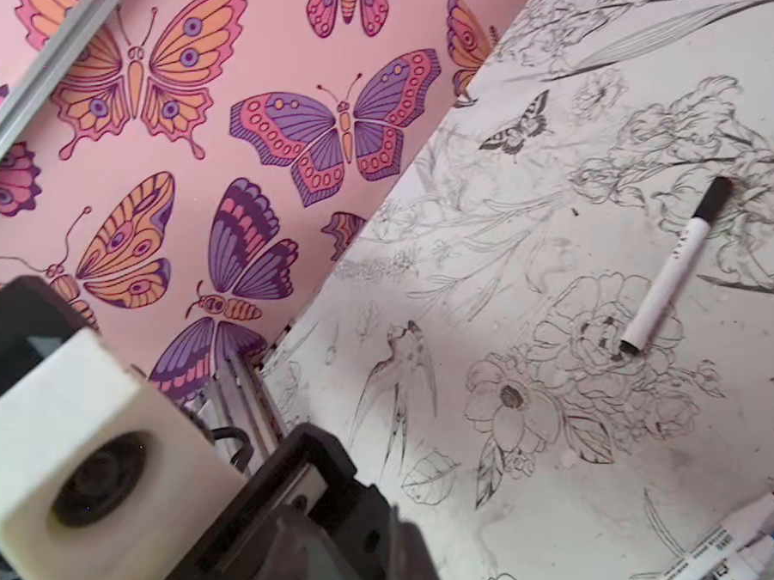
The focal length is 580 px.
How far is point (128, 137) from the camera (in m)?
0.670
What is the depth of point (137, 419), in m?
0.100
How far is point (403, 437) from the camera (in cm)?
51.1
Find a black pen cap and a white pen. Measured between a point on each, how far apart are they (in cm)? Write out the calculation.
Black pen cap: pixel (716, 192), depth ≈ 41.0 cm
White pen: pixel (636, 336), depth ≈ 39.7 cm
Difference across the image ≈ 11.2 cm
Depth difference = 41.0 - 39.7 = 1.3 cm
Straight-line distance = √(difference across the image² + depth difference²) = √(11.2² + 1.3²) = 11.3 cm
